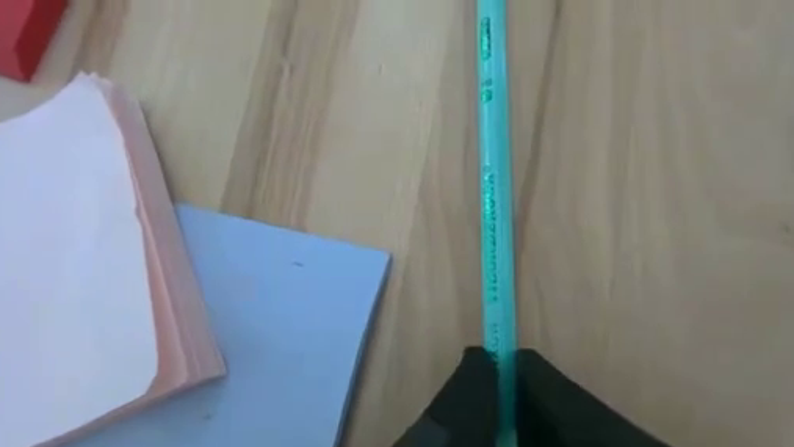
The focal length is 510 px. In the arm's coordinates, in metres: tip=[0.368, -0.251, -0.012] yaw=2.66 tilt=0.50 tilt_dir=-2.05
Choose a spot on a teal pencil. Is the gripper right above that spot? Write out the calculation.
Teal pencil: at (492, 236)
Going straight down, the gripper lands at: (506, 375)
Error right in the picture ≈ -0.003 m
Error up in the picture ≈ 0.029 m
Picture right, in the arm's axes = (cos(yaw), sin(yaw)) = (cos(2.66), sin(2.66)) = (-0.886, 0.463)
Picture up, in the arm's axes = (-sin(yaw), cos(yaw)) = (-0.463, -0.886)
Move = error right × picture right + error up × picture up = -0.003 × (-0.886, 0.463) + 0.029 × (-0.463, -0.886) = (-0.011, -0.027) m
New position = tip + move = (0.368, -0.251) + (-0.011, -0.027) = (0.357, -0.278) m
Distance to move = √((-0.011)² + (-0.027)²) = 0.029 m
Lined up (within 0.02 m)? 0.029 ≥ 0.02, so no
